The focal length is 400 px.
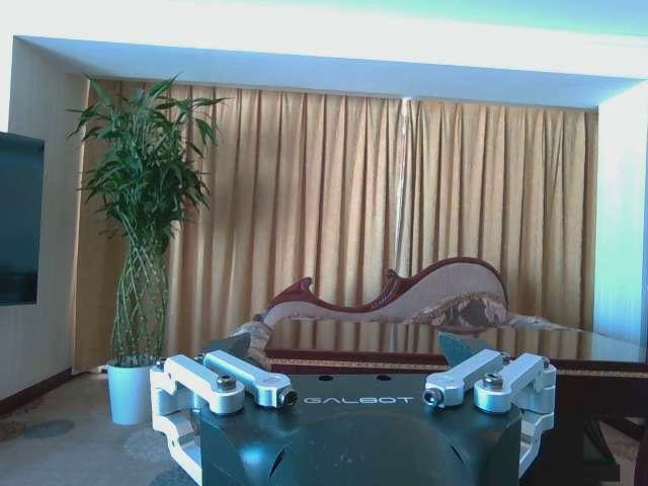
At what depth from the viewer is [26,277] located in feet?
7.328

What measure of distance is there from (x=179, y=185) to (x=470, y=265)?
6.422 feet

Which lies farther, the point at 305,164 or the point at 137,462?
the point at 305,164

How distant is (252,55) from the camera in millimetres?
2451

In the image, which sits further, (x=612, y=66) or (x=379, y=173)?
(x=379, y=173)

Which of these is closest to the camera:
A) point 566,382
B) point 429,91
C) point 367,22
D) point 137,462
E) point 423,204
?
point 566,382

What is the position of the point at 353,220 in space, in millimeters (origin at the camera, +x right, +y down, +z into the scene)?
(224, -228, 3213)

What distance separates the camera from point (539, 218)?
129.80 inches

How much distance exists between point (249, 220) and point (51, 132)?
1.486 metres

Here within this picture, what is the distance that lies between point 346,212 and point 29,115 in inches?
88.42

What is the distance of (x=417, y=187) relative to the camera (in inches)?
129.14

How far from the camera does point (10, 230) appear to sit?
216.6cm

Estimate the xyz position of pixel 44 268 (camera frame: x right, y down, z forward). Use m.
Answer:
(-1.952, 0.140, 2.734)

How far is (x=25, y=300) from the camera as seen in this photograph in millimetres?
2217

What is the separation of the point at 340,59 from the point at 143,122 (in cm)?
128.5

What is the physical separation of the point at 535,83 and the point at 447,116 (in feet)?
2.519

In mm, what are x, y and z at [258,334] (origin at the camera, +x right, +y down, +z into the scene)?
(-372, 476, 2203)

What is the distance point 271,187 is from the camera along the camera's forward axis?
3207mm

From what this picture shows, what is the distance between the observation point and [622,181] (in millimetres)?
2678

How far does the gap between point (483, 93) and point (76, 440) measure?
11.164 feet

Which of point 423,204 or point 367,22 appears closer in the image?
point 367,22

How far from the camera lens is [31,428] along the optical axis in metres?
2.263

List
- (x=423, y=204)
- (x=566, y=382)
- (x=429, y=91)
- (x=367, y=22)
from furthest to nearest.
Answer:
1. (x=423, y=204)
2. (x=429, y=91)
3. (x=367, y=22)
4. (x=566, y=382)
